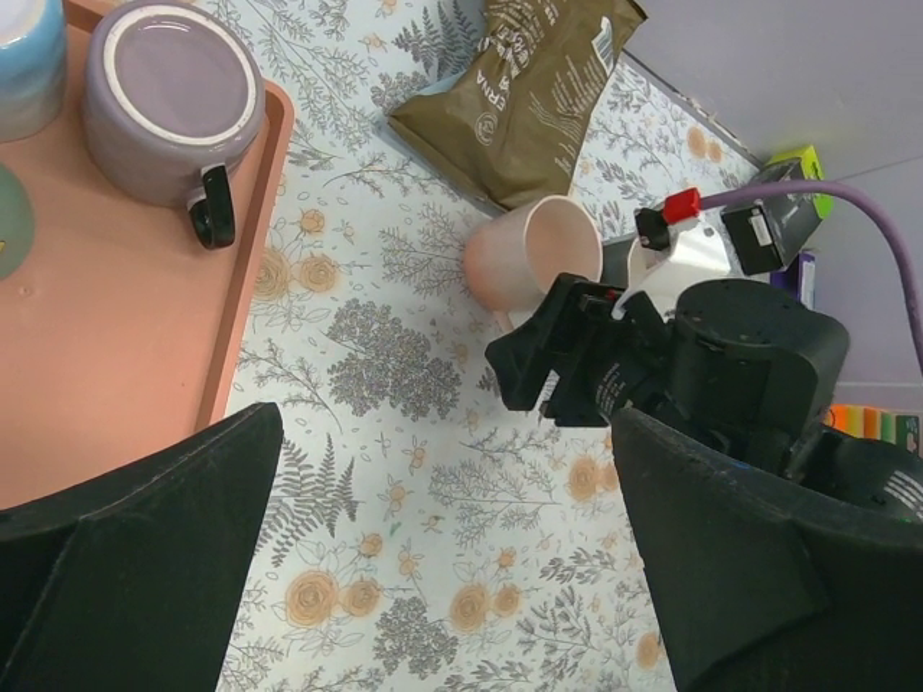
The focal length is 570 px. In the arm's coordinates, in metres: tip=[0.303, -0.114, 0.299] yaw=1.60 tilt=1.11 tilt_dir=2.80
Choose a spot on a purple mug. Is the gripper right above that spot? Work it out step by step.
Purple mug: at (175, 100)
Going straight down, the gripper lands at: (202, 413)
Error right in the image ≈ -0.044 m
Error up in the image ≈ 0.155 m
Image right, in the arm's axes = (cos(yaw), sin(yaw)) = (cos(1.60), sin(1.60)) = (-0.029, 1.000)
Image up, in the arm's axes = (-sin(yaw), cos(yaw)) = (-1.000, -0.029)
Move = error right × image right + error up × image up = -0.044 × (-0.029, 1.000) + 0.155 × (-1.000, -0.029) = (-0.154, -0.048) m
Goal = tip + move = (0.303, -0.114) + (-0.154, -0.048) = (0.149, -0.162) m
Distance to move = √((-0.154)² + (-0.048)²) = 0.161 m
Lined up (within 0.02 m)? 0.161 ≥ 0.02, so no
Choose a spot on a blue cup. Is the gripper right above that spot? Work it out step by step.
Blue cup: at (33, 29)
Going straight down, the gripper lands at: (202, 413)
Error right in the image ≈ -0.102 m
Error up in the image ≈ 0.167 m
Image right, in the arm's axes = (cos(yaw), sin(yaw)) = (cos(1.60), sin(1.60)) = (-0.029, 1.000)
Image up, in the arm's axes = (-sin(yaw), cos(yaw)) = (-1.000, -0.029)
Move = error right × image right + error up × image up = -0.102 × (-0.029, 1.000) + 0.167 × (-1.000, -0.029) = (-0.164, -0.107) m
Goal = tip + move = (0.303, -0.114) + (-0.164, -0.107) = (0.139, -0.221) m
Distance to move = √((-0.164)² + (-0.107)²) = 0.196 m
Lined up (within 0.02 m)? 0.196 ≥ 0.02, so no
